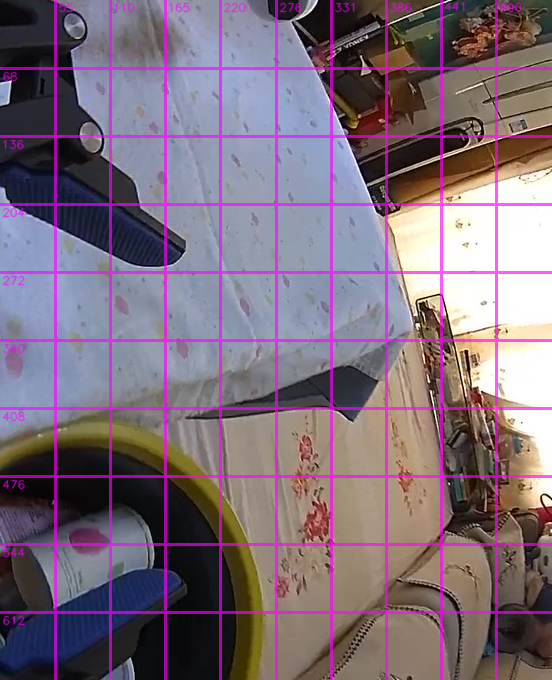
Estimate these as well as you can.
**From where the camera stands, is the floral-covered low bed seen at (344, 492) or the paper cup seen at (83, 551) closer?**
The paper cup

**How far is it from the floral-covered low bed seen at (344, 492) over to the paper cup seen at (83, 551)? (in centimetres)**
115.8 cm

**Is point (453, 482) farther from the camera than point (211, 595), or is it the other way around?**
Point (453, 482)

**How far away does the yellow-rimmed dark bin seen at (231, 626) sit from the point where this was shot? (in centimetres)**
24.5 cm

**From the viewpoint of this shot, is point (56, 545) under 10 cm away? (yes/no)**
No

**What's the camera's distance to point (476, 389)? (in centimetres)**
235.2 cm

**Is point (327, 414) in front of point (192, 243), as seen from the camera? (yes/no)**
No

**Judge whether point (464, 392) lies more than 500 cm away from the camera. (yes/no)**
No

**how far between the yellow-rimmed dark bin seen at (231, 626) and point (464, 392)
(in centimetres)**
233.8 cm

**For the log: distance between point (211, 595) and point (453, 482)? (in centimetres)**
224.6 cm

